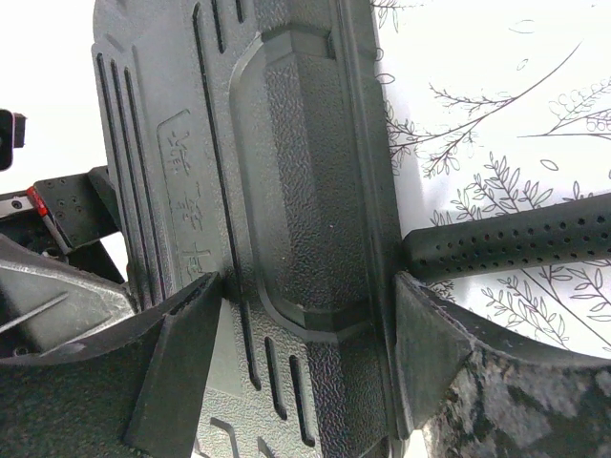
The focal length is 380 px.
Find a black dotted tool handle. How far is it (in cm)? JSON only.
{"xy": [563, 233], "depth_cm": 11.0}
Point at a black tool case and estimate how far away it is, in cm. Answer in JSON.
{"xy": [242, 105], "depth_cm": 12.6}
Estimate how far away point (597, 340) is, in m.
0.116
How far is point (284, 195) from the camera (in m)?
0.118
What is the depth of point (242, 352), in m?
0.148
